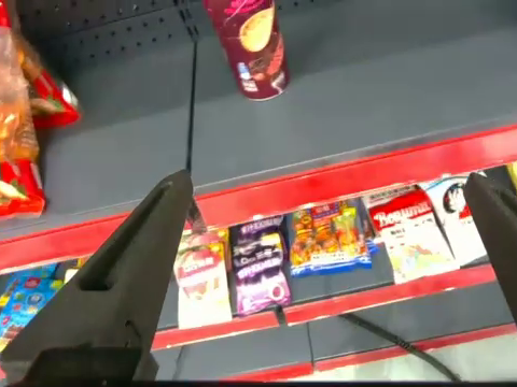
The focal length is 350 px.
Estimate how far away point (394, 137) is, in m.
0.352
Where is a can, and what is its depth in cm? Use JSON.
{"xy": [243, 17], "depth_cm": 33.8}
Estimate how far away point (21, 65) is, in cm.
44.0
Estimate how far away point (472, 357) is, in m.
1.057
